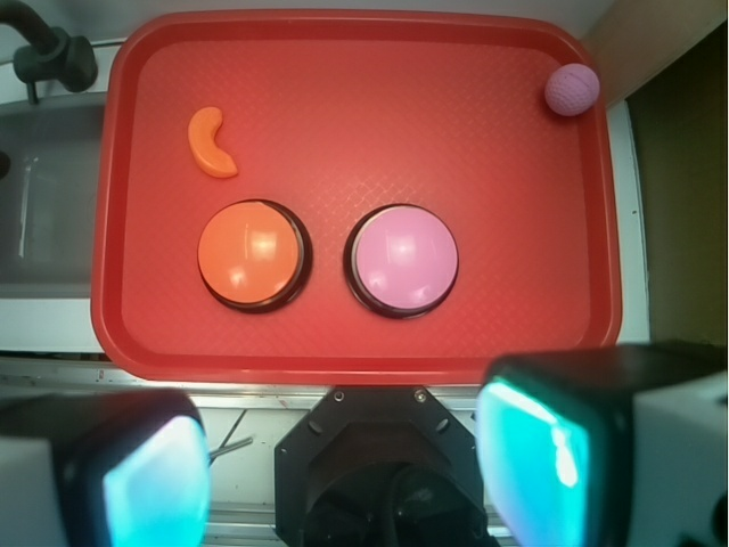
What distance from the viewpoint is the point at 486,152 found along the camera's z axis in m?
0.308

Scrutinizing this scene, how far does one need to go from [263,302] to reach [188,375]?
0.082 m

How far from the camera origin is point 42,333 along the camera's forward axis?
0.958 feet

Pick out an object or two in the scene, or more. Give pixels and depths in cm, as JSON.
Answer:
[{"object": "crescent", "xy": [211, 144], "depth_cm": 29.1}, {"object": "orange button", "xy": [252, 254], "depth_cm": 26.6}]

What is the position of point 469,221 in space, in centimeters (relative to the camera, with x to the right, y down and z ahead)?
(10.0, -4.6, 30.2)

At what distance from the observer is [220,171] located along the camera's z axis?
11.49 inches

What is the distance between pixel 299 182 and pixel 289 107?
6.5cm

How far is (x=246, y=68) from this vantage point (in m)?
0.308

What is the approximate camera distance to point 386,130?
307 mm

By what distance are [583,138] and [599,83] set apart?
0.174 feet

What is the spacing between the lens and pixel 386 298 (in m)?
0.274

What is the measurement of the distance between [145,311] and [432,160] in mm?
260

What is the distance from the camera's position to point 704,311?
26.2 centimetres

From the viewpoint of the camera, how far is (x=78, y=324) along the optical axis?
0.961ft

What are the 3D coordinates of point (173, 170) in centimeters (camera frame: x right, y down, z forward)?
(-14.0, -8.8, 30.0)
